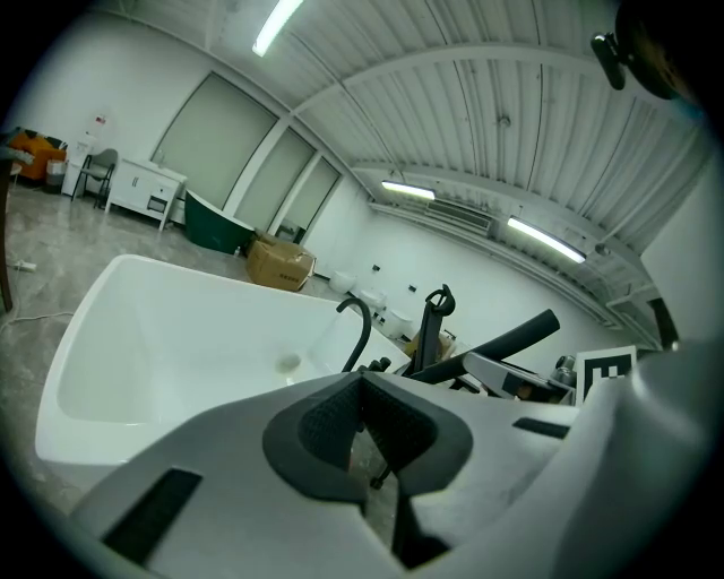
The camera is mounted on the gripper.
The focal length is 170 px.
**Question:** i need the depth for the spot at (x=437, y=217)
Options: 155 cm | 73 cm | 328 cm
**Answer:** 328 cm

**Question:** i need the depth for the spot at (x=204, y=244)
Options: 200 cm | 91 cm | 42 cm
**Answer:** 200 cm

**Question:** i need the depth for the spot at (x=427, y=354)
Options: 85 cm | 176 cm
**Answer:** 85 cm

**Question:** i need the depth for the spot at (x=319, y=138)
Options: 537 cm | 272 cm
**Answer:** 272 cm

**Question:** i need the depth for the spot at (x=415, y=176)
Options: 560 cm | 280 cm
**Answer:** 280 cm

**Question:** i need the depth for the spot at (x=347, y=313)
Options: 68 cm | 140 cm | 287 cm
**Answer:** 140 cm

